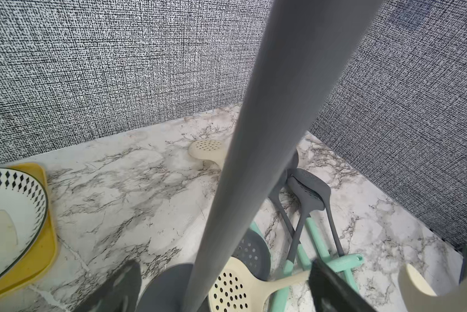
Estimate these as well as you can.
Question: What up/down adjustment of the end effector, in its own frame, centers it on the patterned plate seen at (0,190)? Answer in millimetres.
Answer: Down: 95 mm.

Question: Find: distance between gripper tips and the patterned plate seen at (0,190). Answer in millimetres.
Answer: Approx. 425 mm.

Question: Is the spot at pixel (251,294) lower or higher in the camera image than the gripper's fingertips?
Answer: Lower.

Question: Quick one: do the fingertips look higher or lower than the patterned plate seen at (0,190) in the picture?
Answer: Lower.

